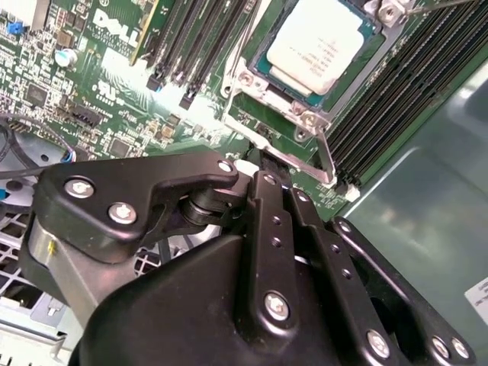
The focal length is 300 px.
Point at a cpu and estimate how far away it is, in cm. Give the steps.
Location: (323, 43)
Edges: (286, 20), (349, 64)
Apparent size = sqrt((349 - 286)^2 + (64 - 20)^2) = 77 px
True size ≈ 4.4 cm
Depth = focal length * true size / apparent size = 300 * 4.4 / 77 = 17.1 cm
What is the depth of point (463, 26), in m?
0.167
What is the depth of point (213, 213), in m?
0.116
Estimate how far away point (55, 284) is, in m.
0.079
